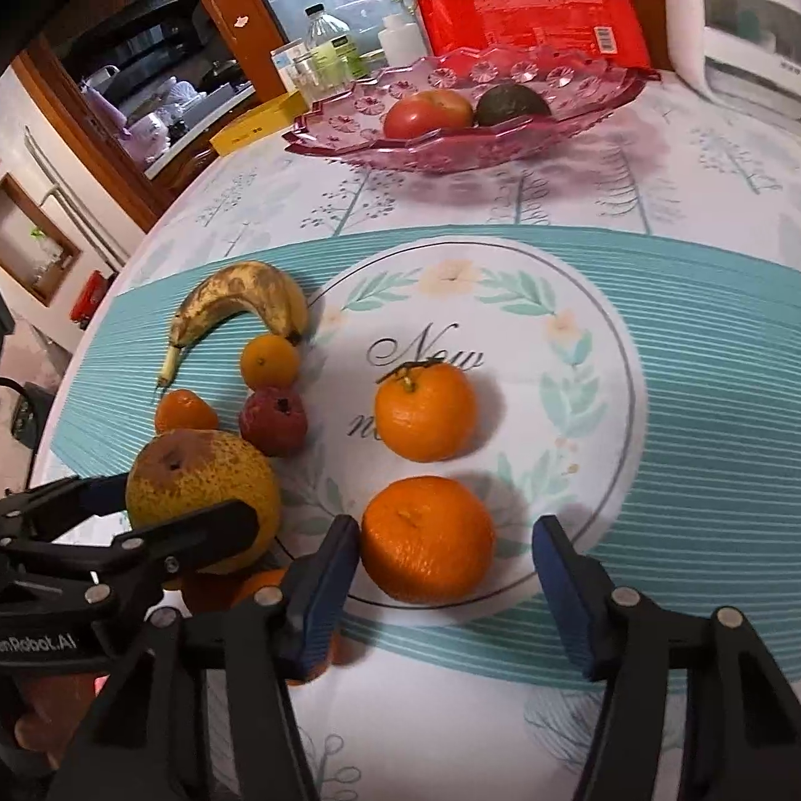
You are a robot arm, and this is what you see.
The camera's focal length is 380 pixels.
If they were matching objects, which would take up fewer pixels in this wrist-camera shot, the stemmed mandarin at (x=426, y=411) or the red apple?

the red apple

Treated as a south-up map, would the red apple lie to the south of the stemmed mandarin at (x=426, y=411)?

yes

